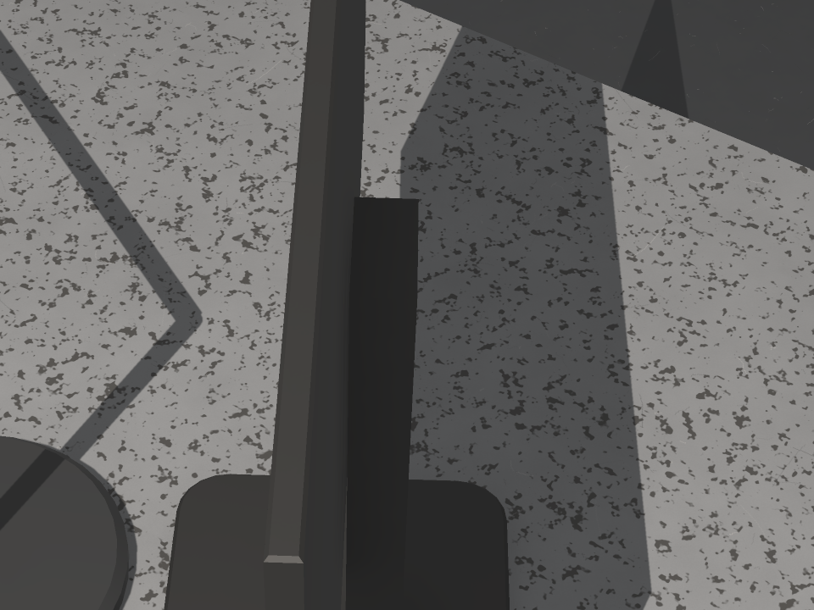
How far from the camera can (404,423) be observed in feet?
2.379

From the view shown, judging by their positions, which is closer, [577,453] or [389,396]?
[389,396]

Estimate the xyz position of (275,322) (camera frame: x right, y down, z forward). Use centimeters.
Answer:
(-7.5, 1.0, 105.5)

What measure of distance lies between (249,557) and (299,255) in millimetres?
520

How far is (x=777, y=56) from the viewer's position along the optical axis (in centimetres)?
238.7

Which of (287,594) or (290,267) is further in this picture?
(290,267)

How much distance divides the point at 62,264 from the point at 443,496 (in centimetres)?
28.3

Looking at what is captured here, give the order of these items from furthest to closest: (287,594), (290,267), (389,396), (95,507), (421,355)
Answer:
(421,355) > (95,507) > (389,396) > (290,267) > (287,594)

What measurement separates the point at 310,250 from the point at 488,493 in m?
0.546

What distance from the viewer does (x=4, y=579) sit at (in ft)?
2.956

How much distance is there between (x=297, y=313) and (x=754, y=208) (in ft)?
2.504

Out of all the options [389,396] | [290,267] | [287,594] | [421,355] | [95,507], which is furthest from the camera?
[421,355]

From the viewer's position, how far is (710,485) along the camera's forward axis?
3.215ft

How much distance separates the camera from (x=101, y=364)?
102.7 cm

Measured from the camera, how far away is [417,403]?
1014 mm

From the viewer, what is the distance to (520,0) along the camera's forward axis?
2.456 metres

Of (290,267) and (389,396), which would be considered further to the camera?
(389,396)

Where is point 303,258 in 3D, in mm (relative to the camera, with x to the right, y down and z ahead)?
(-24, -11, 426)

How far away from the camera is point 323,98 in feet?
1.533

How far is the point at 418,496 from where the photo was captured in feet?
3.136

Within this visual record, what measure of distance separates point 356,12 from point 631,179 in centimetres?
45.9

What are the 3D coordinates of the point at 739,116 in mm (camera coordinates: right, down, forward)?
(415, -235, 2298)
